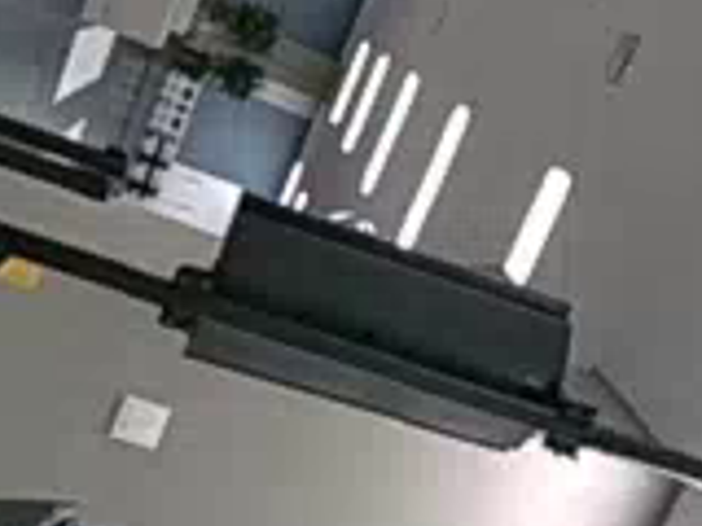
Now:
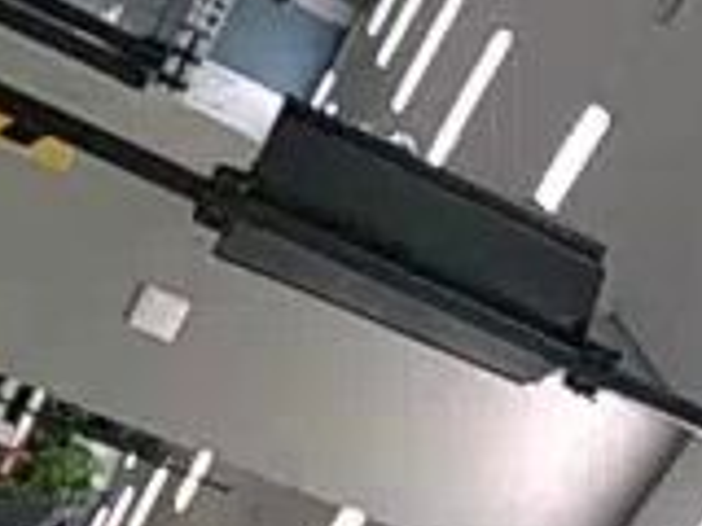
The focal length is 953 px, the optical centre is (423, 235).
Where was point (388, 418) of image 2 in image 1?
[379, 501]
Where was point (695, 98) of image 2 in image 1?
[650, 152]
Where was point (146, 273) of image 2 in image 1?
[123, 383]
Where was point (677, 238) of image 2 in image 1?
[649, 290]
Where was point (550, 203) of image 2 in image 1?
[519, 271]
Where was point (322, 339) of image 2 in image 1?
[305, 429]
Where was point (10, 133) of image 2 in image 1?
out of view
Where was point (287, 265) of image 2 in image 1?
[257, 358]
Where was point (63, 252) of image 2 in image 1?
[38, 368]
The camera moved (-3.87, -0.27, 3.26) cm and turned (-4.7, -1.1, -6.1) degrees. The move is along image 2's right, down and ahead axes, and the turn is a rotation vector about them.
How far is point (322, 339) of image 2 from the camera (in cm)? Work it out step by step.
Match in image 1: (305, 429)
Lens distortion: small
Without the rotation = (305, 429) rotated by (4.7, 1.1, 6.1) degrees = (309, 336)
Disparity in x = 309 - 322 = -13 px
Pixels from centre = 309 - 423 = -114 px
Depth = (focal length * move right - pixels from centre * move ahead) / disparity = (953 * (-3.87) - (-114) * 3.26) / (-13) = (-3688.11 - (-371.64)) / (-13) = -3316.47 / (-13) = 255.1 cm
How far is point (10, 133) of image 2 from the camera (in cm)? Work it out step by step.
Match in image 1: out of view, so can't triangulate
Depth ~ 224.5 cm
